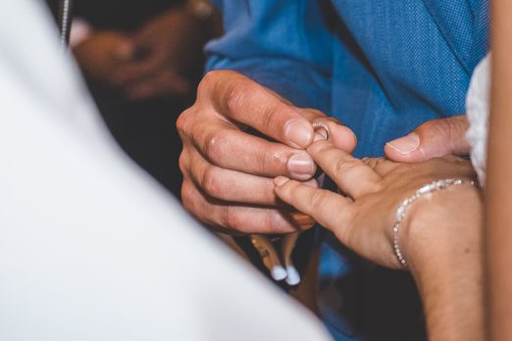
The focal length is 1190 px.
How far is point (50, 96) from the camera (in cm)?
49.8
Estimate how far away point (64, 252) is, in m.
0.48
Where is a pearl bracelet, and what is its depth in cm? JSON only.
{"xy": [411, 200], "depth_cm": 62.0}
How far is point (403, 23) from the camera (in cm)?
78.9
